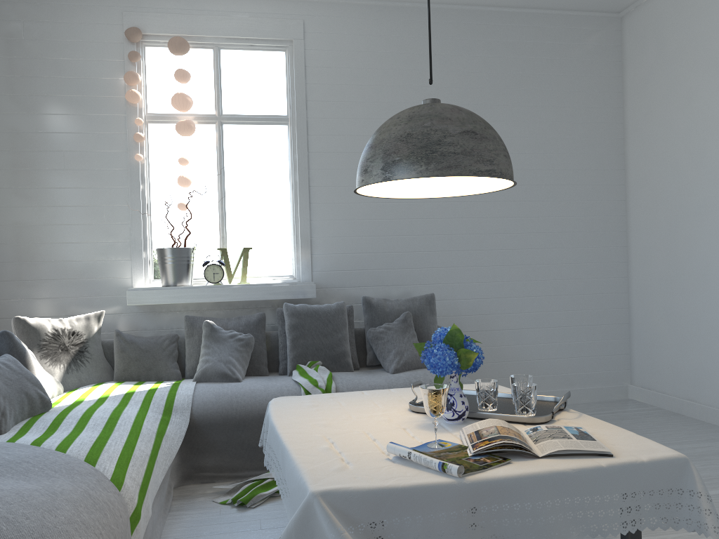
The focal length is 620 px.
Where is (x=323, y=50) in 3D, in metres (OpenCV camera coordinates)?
(-0.31, -2.00, 5.42)

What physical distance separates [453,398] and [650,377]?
4.14 meters

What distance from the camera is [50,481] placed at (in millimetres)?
2360

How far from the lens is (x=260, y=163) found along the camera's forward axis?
5.39 m

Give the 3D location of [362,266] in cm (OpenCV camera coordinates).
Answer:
(3, -13, 549)

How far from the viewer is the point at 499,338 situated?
5742 millimetres

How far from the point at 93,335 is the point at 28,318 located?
0.47 metres

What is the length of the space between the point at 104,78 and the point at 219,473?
3316 millimetres

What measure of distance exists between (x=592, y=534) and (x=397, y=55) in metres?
4.68

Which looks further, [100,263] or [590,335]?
[590,335]

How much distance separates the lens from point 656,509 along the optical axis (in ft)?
5.91

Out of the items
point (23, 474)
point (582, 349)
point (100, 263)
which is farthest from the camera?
point (582, 349)

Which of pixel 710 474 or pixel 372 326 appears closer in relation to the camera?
pixel 710 474

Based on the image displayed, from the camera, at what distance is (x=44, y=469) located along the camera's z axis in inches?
98.0

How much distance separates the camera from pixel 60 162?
16.5 feet

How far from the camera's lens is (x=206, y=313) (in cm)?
524

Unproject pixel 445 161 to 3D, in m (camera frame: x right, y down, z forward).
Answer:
(0.28, -0.39, 2.04)

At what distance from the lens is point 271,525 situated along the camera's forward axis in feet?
10.5

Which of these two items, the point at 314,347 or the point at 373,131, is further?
the point at 373,131

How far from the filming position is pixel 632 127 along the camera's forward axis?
229 inches

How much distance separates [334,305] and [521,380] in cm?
254

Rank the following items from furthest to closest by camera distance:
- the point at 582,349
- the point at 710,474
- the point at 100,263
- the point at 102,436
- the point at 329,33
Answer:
the point at 582,349, the point at 329,33, the point at 100,263, the point at 710,474, the point at 102,436

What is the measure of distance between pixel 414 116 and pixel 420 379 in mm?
2600
